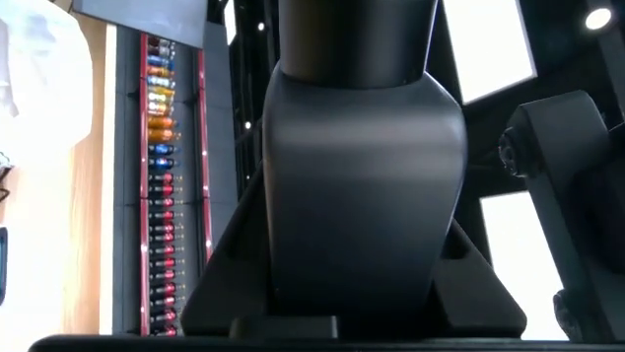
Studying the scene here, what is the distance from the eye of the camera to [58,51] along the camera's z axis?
53.7 centimetres

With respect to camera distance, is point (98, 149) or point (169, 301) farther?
point (169, 301)

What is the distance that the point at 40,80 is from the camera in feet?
1.753

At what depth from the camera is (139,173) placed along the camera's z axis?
2229 millimetres

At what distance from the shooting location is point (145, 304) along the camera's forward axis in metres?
2.066

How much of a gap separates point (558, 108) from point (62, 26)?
2.222ft

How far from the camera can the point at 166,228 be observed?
2.232 metres

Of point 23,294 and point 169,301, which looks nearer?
point 23,294

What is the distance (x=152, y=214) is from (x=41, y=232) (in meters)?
1.685

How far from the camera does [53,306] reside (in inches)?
24.06

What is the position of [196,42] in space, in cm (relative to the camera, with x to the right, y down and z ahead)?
(-31.1, -35.8, 85.2)

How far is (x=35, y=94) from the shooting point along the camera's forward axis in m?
0.528

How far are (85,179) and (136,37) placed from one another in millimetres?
2280

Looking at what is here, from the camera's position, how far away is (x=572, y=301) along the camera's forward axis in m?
0.126

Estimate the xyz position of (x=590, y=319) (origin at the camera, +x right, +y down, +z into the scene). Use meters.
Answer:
(0.102, 0.053, 0.118)

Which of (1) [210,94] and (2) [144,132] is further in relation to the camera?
(1) [210,94]

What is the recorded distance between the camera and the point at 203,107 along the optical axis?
2631mm

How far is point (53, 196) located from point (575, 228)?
0.830 metres

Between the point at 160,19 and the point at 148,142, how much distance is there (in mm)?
1708

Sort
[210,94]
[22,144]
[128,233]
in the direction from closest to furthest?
[22,144], [128,233], [210,94]

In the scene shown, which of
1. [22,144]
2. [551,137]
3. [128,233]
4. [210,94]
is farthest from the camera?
[210,94]

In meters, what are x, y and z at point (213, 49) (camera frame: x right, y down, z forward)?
(-0.915, -1.167, 2.934)

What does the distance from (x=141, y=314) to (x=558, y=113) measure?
2.463 meters
